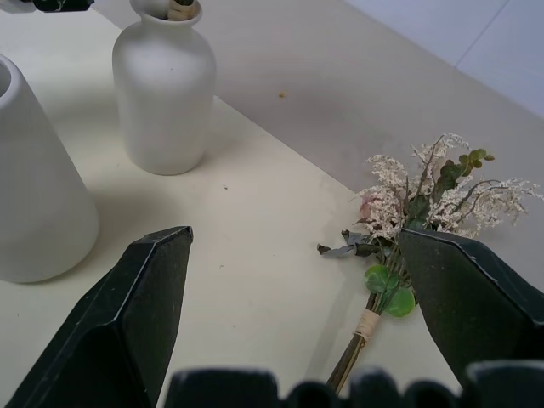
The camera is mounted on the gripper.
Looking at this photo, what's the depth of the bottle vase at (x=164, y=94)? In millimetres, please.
That's 241 mm.

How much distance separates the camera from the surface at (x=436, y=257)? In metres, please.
Estimated at 0.083 m.

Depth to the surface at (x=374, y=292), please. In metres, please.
Close to 0.272 m.

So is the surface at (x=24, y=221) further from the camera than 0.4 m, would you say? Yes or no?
No

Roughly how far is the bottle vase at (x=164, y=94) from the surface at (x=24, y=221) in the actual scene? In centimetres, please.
Approximately 12.1 cm.

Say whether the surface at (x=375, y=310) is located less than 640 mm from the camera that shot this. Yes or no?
Yes

